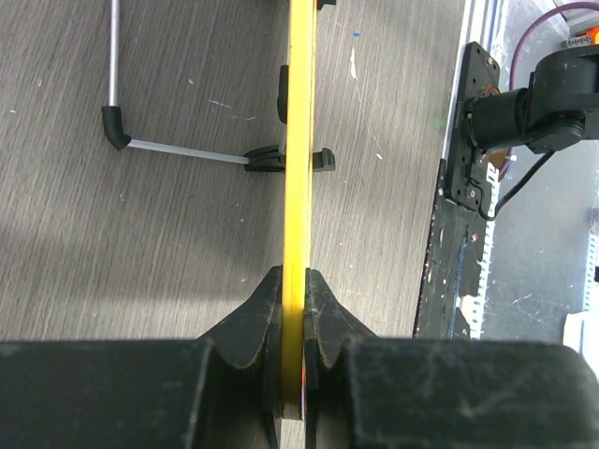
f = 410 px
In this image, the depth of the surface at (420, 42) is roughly 44 centimeters.
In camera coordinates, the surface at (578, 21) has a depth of 68 centimeters.
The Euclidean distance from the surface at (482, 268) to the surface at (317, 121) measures 31 centimeters.
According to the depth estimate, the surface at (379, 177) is 39 centimeters from the camera.
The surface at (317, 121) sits 35 centimeters from the camera.
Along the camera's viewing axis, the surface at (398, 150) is 41 centimeters out.
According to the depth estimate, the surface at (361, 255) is 38 centimeters from the camera.
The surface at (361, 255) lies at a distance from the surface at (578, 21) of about 63 centimeters.
